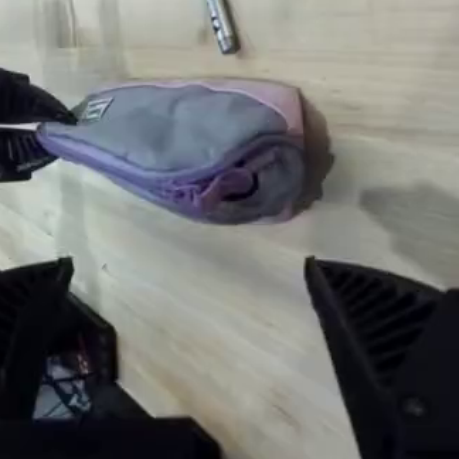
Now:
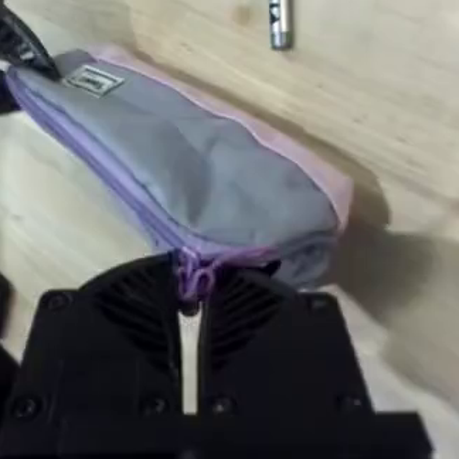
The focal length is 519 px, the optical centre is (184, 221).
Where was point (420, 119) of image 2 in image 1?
[343, 67]
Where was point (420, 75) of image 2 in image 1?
[331, 30]
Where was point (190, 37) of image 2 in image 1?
[174, 70]
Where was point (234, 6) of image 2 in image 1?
[197, 33]
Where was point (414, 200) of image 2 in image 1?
[358, 139]
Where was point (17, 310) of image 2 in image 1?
[121, 351]
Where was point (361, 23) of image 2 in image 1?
[279, 6]
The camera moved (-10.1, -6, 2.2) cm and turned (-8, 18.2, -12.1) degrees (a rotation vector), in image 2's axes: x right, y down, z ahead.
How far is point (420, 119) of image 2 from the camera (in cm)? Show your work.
Match in image 1: (343, 67)
Lens distortion: small
With the camera's turn undone = (343, 67) rotated by (8, -18.2, 12.1) degrees = (214, 15)
Disparity in x = 214 - 420 = -206 px
Pixels from centre = 214 - 184 = 30 px
Depth = (focal length * move right - pixels from centre * move ahead) / disparity = (519 * (-10.1) - 30 * 2.2) / (-206) = (-5241.9 - 66) / (-206) = -5307.9 / (-206) = 25.8 cm
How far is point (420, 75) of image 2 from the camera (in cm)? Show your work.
Match in image 1: (331, 30)
Lens distortion: small
With the camera's turn undone = (331, 30) rotated by (8, -18.2, 12.1) degrees = (211, -26)
Disparity in x = 211 - 420 = -209 px
Pixels from centre = 211 - 184 = 27 px
Depth = (focal length * move right - pixels from centre * move ahead) / disparity = (519 * (-10.1) - 27 * 2.2) / (-209) = (-5241.9 - 59.4) / (-209) = -5301.3 / (-209) = 25.4 cm
